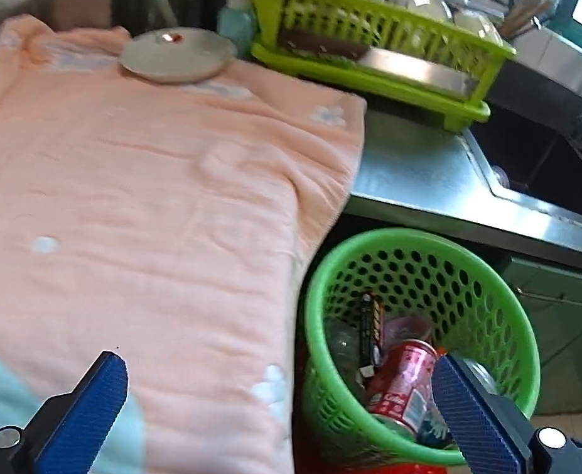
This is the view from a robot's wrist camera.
<question>Is the distance from the camera to the spot at pixel [306, 456] smaller than the distance from the camera to the peach towel at [101, 193]? Write 1 for yes and 0 for no.</question>
<answer>0</answer>
<question>At what distance from the camera does the spot at pixel [114, 31] appear?</question>
<answer>about 53.6 centimetres</answer>
<question>Which one is more in the foreground, the spot at pixel [517, 104] or the spot at pixel [480, 267]?</question>
<answer>the spot at pixel [480, 267]</answer>
<question>Checking: how far is the red can at [405, 376] from my camera right now?</question>
<answer>about 35.0 centimetres</answer>
<question>Which one is more in the foreground, the spot at pixel [37, 112] or the plate at [176, 55]?</question>
<answer>the spot at pixel [37, 112]</answer>
<question>What depth does the camera see the lime dish rack at [371, 30] at?</question>
<answer>about 48.5 centimetres</answer>
